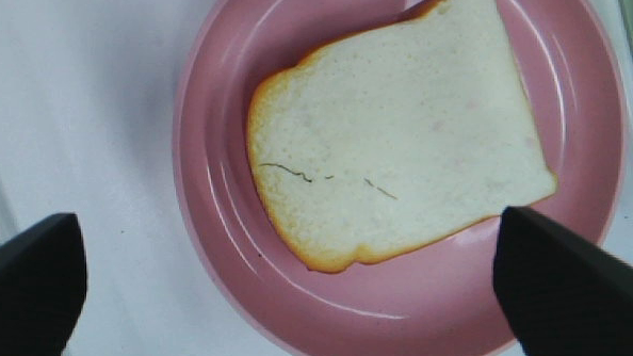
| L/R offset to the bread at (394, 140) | Right by 4.9 centimetres |
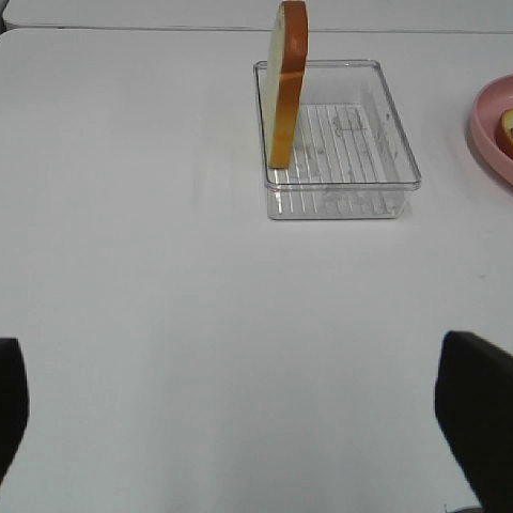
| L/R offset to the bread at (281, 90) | Right by 4.9 centimetres |
